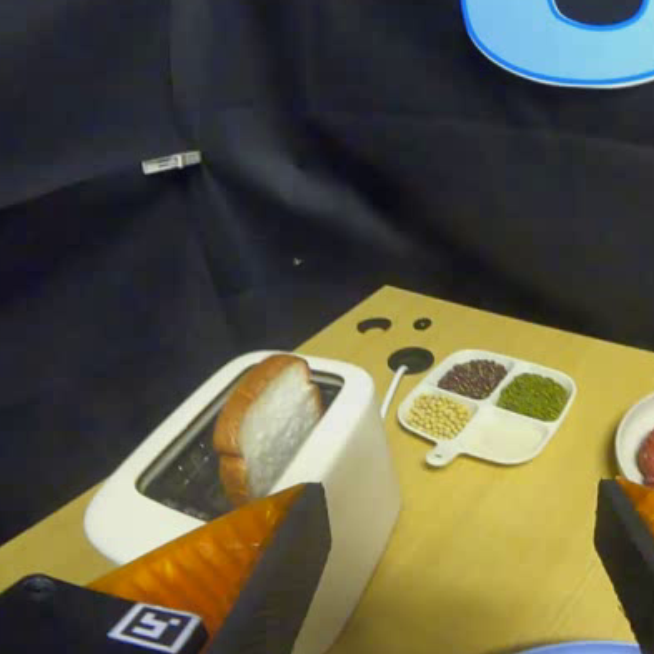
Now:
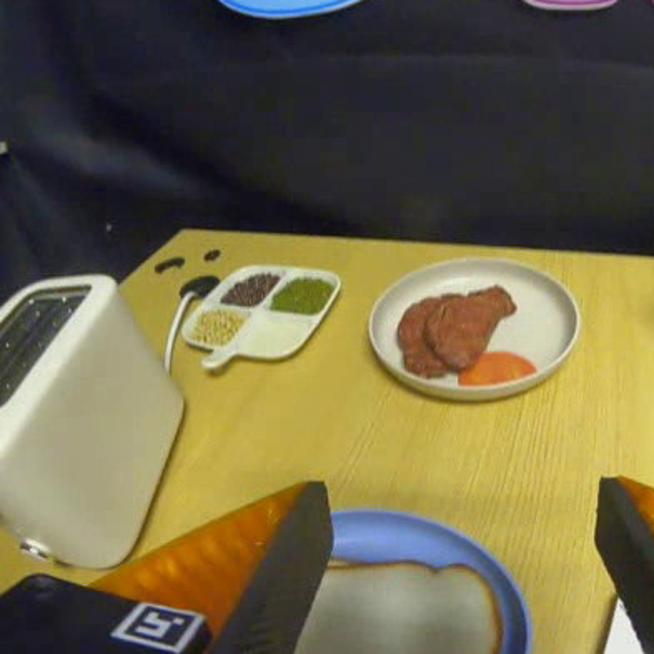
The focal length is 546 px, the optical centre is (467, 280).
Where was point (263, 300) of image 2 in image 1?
[491, 393]
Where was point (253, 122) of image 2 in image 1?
[496, 189]
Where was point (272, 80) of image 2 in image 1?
[527, 149]
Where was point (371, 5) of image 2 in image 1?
[652, 89]
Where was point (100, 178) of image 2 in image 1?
[300, 212]
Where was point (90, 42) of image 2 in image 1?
[314, 65]
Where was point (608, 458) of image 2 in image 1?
out of view
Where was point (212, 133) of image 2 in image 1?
[444, 192]
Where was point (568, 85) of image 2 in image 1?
out of view
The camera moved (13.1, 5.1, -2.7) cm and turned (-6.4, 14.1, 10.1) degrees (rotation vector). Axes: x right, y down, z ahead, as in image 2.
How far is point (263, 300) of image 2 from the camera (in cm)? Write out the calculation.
Match in image 1: (491, 393)
Lens distortion: too large to triangulate
Depth ≈ 56.4 cm
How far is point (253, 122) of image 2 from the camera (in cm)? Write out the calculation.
Match in image 1: (496, 189)
Lens distortion: too large to triangulate
Depth ≈ 66.6 cm
